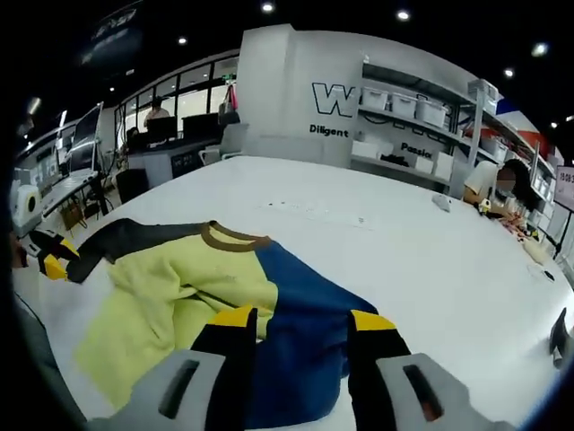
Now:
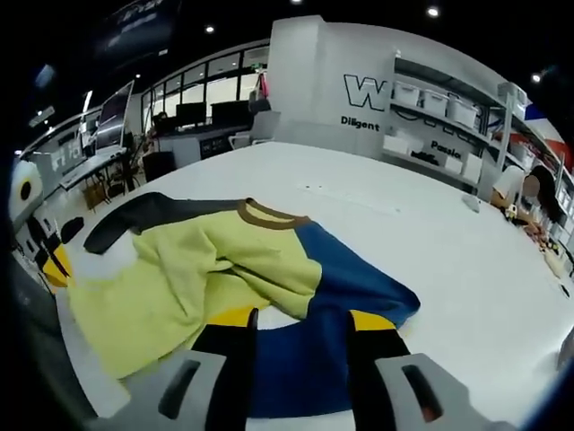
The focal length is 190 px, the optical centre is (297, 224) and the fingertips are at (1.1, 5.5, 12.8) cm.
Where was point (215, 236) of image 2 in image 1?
[178, 265]
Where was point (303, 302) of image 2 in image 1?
[262, 323]
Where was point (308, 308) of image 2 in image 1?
[266, 329]
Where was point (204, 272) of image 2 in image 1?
[170, 300]
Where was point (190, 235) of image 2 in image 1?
[158, 263]
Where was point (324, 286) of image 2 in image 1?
[281, 307]
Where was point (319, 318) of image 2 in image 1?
[277, 339]
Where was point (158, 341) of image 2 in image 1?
[138, 364]
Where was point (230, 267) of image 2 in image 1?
[194, 293]
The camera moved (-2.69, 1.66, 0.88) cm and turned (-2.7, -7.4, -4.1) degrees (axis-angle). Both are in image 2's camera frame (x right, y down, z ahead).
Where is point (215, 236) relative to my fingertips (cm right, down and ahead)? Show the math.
Same point in image 1: (178, 265)
Lens distortion: too large to triangulate
Depth ≈ 20.4 cm
Right of the camera ≈ -9.5 cm
Down from the camera ≈ 1.4 cm
From the fingertips = (right, down, depth) − fingertips = (-9.5, 1.4, 20.4) − (1.1, 5.5, 12.8) = (-10.6, -4.1, 7.6) cm
Between the fingers? no
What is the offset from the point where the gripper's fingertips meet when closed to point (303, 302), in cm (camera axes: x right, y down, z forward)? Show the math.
Same point in image 1: (262, 323)
Lens distortion: too large to triangulate
Depth ≈ 17.9 cm
Right of the camera ≈ 0.6 cm
Down from the camera ≈ 7.8 cm
From the fingertips = (right, down, depth) − fingertips = (0.6, 7.8, 17.9) − (1.1, 5.5, 12.8) = (-0.5, 2.3, 5.1) cm
Between the fingers? no
